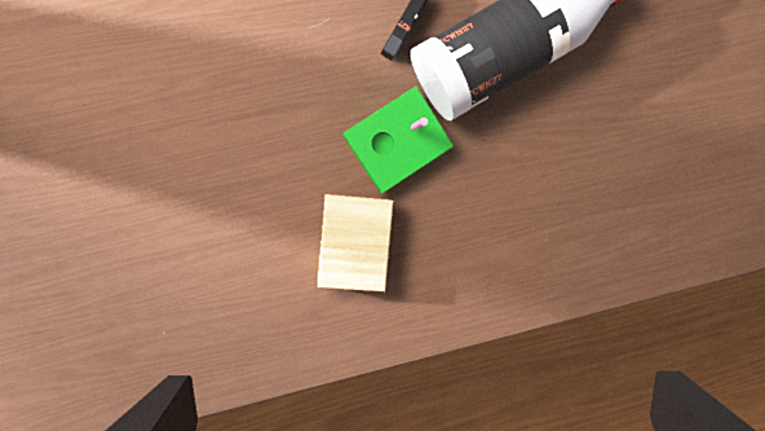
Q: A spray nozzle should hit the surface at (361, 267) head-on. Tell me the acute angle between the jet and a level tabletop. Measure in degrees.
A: 90°
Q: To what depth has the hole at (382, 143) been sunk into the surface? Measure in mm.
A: 8 mm
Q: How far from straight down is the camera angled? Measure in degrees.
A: 7°
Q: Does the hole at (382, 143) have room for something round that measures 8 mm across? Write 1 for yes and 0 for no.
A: 1
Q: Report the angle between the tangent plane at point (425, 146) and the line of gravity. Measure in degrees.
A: 90°
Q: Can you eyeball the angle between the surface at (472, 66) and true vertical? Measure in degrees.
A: 82°
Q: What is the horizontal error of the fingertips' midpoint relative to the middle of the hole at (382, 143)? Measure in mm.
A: 80 mm
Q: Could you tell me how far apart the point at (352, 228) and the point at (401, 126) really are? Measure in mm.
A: 79 mm
